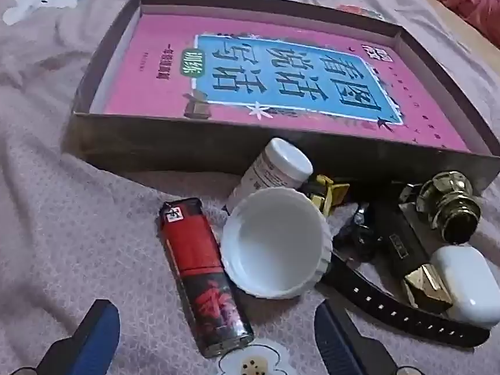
Query: Please work out how wide the white cap near <276, 240> is. Round it.
Result: around 5 centimetres
Query: Let me know the depth of the white cap near <276, 240>. Round it.
Result: around 17 centimetres
